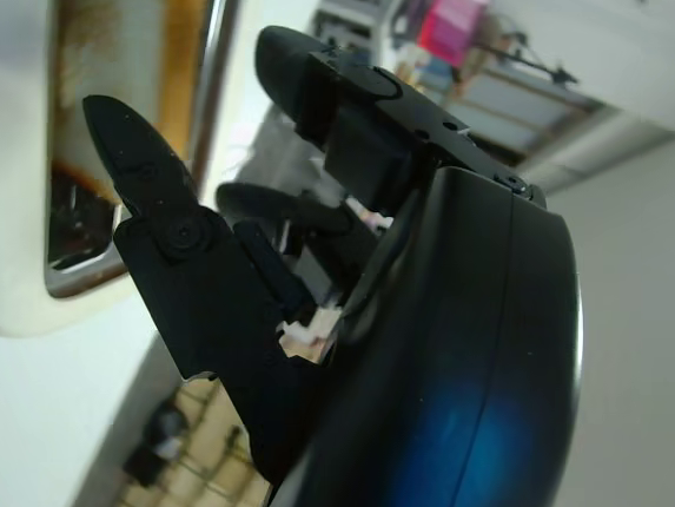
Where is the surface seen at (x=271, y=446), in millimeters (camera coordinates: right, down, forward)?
(-12, 35, 64)

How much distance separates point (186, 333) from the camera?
70 mm

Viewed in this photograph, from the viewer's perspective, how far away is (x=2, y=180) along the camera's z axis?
9.7cm

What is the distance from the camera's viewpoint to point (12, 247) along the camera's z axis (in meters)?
0.103

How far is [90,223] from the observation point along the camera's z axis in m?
0.150

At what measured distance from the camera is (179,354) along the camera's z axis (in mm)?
69

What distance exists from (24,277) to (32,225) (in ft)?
0.063

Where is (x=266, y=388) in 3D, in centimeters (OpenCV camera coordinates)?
(-1.3, 2.6, 6.8)

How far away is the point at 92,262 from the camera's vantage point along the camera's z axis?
0.496 ft

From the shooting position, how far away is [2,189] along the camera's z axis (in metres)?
0.097

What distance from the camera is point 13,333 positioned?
0.401 feet

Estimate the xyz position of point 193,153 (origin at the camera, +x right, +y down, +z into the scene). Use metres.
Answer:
(-0.083, -0.057, 0.202)

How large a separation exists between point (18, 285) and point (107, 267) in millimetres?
46

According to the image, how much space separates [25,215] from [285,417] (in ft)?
0.333

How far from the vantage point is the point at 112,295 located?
0.158 meters
